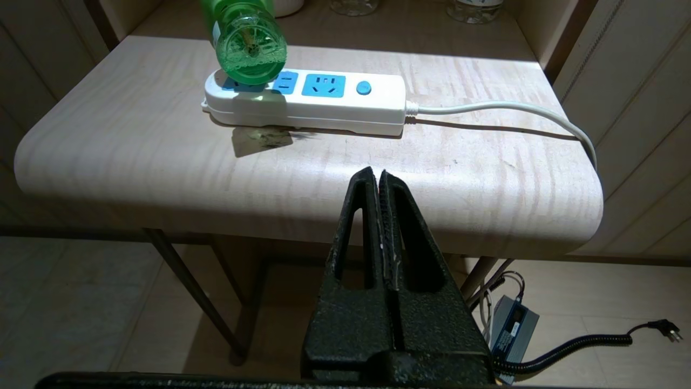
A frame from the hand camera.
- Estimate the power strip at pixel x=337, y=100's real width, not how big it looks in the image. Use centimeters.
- Around 5.2 cm, I'd say.
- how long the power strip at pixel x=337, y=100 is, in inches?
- I'd say 6.7 in.
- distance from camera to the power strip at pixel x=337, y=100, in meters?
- Depth: 0.289 m.
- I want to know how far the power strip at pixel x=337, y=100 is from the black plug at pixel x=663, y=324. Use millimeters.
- Straight line: 1419 mm.
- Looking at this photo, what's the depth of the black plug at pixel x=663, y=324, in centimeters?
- Roughly 111.2 cm.
